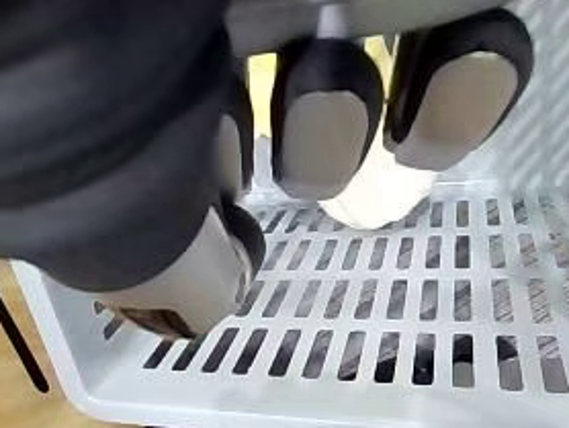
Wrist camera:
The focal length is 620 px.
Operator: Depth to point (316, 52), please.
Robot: It's roughly 9.2 cm from the lens.
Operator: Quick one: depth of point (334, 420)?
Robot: Looks like 27.3 cm.
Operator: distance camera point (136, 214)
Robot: Its depth is about 6.6 cm.
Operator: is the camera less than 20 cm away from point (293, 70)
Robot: Yes
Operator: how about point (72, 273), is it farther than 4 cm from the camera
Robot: Yes
